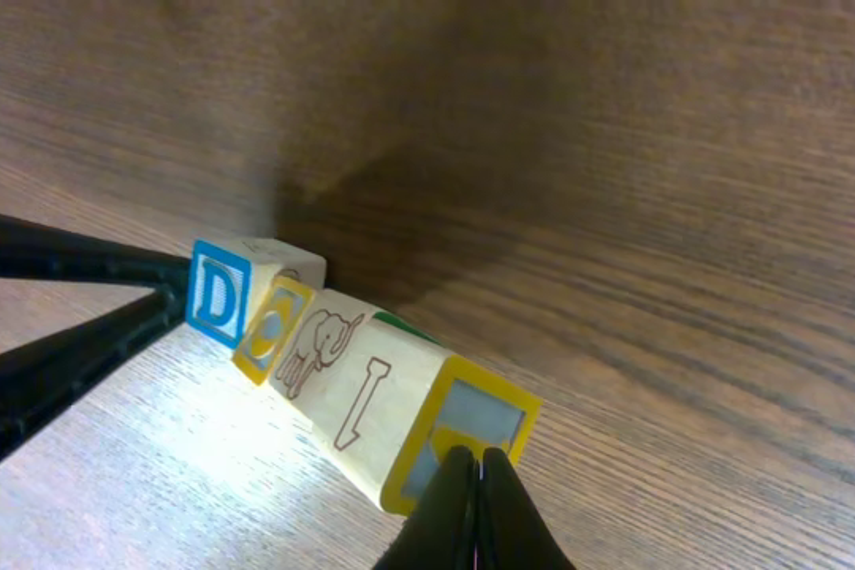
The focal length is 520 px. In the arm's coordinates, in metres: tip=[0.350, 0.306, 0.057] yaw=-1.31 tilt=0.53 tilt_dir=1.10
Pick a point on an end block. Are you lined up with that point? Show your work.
End block: at (385, 415)
Spot straight below the gripper: (557, 384)
Offset right in the image ≈ -0.016 m
Offset up in the image ≈ 0.009 m (as if seen from straight overhead; perspective puts the point's pixel below the landing spot)
Image right, in the arm's axes = (cos(yaw), sin(yaw)) = (cos(-1.31), sin(-1.31)) = (0.258, -0.966)
Image up, in the arm's axes = (-sin(yaw), cos(yaw)) = (0.966, 0.258)
Move = offset right · image right + offset up · image up = -0.016 · (0.258, -0.966) + 0.009 · (0.966, 0.258) = (0.005, 0.018) m
Target = tip + move = (0.350, 0.306) + (0.005, 0.018) = (0.355, 0.324) m
Length of the move = √(0.005² + 0.018²) = 0.019 m
Lined up (within 0.02 m)? 0.019 < 0.02, so yes
